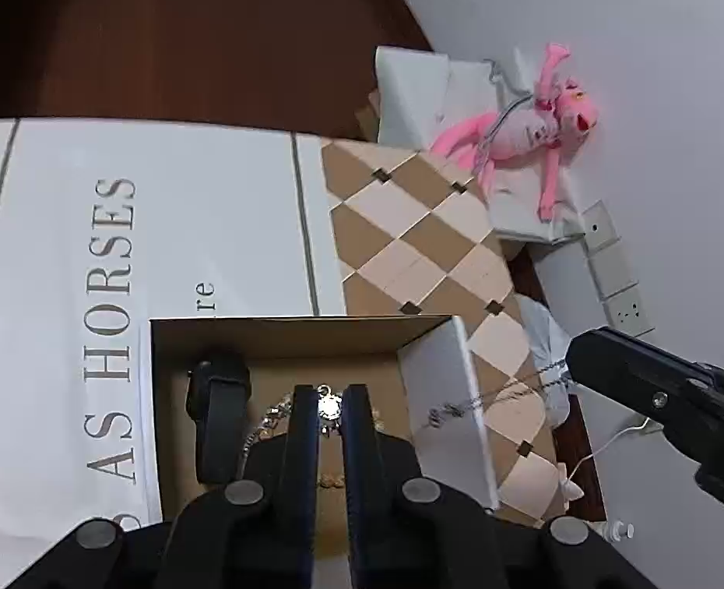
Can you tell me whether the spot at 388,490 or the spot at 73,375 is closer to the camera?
spot at 388,490
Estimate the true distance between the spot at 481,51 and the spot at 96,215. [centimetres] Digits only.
105
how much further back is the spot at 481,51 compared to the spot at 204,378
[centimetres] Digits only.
81
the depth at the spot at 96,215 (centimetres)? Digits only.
28
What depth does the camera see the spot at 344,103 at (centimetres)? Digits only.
110
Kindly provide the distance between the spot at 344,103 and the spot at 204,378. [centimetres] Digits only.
100
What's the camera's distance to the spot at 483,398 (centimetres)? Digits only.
36
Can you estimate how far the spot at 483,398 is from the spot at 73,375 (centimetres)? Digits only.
29
